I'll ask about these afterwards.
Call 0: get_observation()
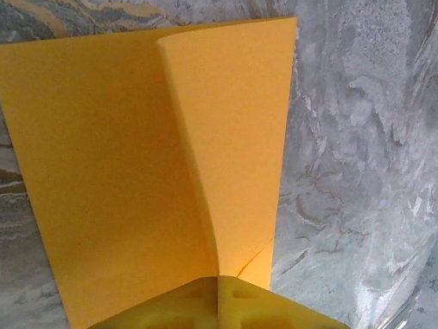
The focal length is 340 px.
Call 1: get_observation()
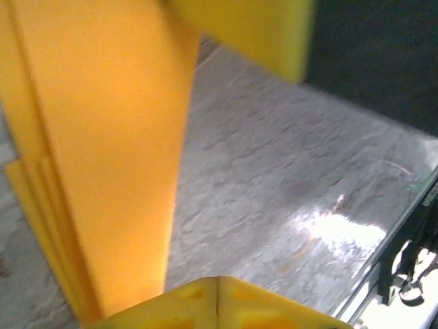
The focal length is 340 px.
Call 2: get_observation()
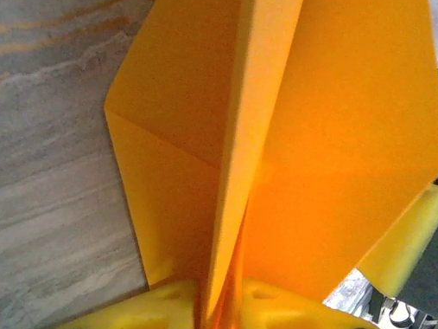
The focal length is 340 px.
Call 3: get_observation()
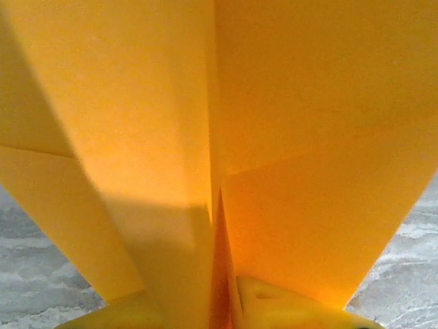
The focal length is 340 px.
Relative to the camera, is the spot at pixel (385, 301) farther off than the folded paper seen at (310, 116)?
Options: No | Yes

Yes

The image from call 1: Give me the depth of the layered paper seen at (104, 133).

3 in

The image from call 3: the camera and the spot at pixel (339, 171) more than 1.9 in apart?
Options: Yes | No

Yes

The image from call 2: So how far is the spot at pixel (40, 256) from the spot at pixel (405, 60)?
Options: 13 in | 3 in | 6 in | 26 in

3 in

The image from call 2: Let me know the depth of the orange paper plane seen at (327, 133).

3 in

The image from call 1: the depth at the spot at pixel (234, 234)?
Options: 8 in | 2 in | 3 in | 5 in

5 in

